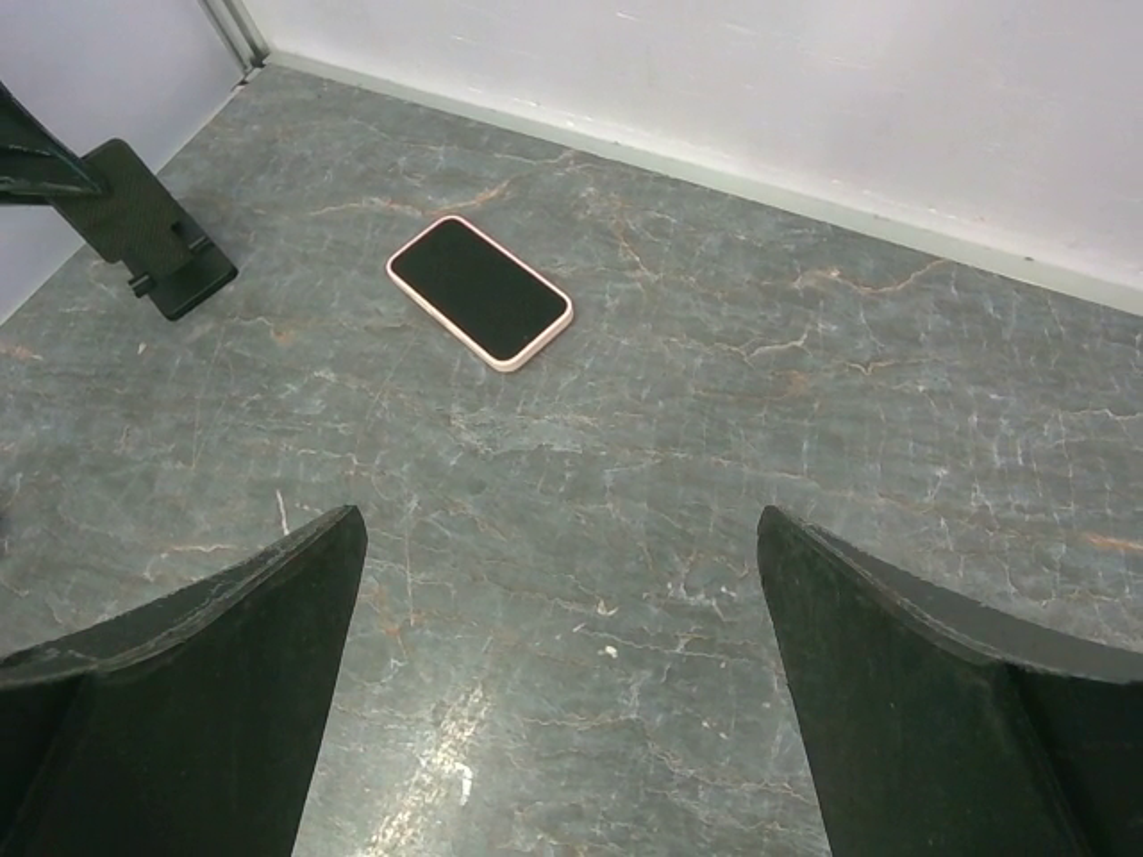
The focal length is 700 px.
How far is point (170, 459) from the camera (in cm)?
51.1
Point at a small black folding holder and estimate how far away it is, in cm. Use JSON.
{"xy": [113, 200], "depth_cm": 51.1}
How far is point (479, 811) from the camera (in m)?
0.373
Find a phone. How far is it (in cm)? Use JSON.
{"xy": [467, 281], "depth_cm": 52.9}
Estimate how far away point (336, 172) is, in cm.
63.0
